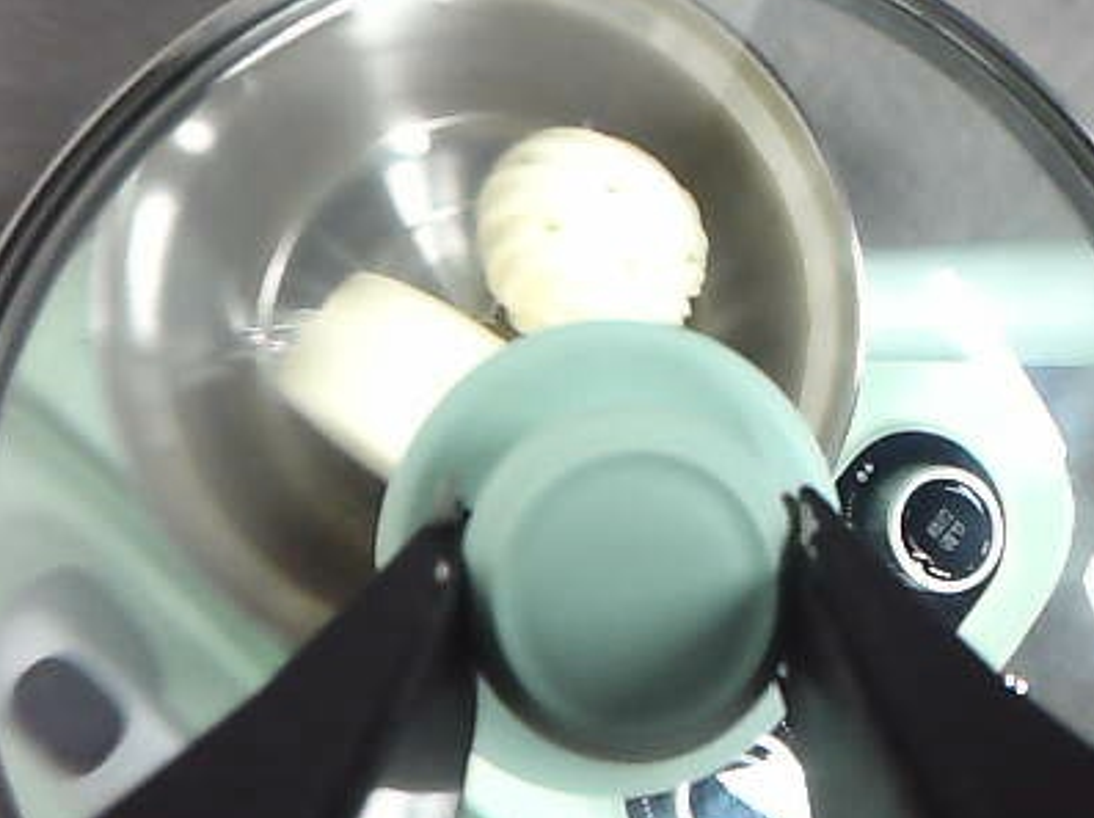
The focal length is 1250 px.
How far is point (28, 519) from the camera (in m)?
0.235
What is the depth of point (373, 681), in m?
0.088
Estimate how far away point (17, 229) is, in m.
0.145
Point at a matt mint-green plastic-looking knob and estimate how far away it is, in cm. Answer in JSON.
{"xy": [624, 458], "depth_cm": 10.6}
